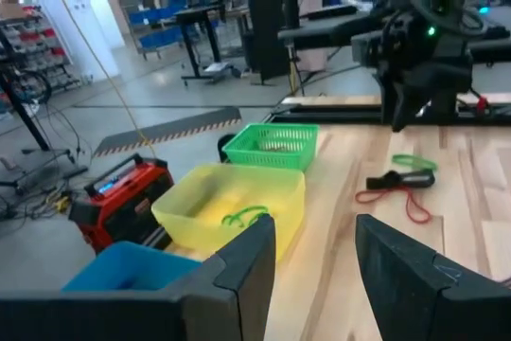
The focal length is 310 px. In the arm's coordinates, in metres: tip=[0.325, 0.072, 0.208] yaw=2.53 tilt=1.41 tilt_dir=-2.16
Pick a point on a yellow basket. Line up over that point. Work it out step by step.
Yellow basket: pixel (220, 189)
Spot straight below the gripper: below the image
Error right in the image ≈ -0.151 m
Error up in the image ≈ 0.341 m
Image right, in the arm's axes = (cos(yaw), sin(yaw)) = (cos(2.53), sin(2.53)) = (-0.819, 0.574)
Image up, in the arm's axes = (-sin(yaw), cos(yaw)) = (-0.574, -0.819)
Move = error right × image right + error up × image up = -0.151 × (-0.819, 0.574) + 0.341 × (-0.574, -0.819) = (-0.072, -0.366) m
Target = tip + move = (0.325, 0.072) + (-0.072, -0.366) = (0.253, -0.294) m
Distance to move = √((-0.072)² + (-0.366)²) = 0.373 m
Lined up before moving (within 0.02 m)? 0.373 ≥ 0.02, so no
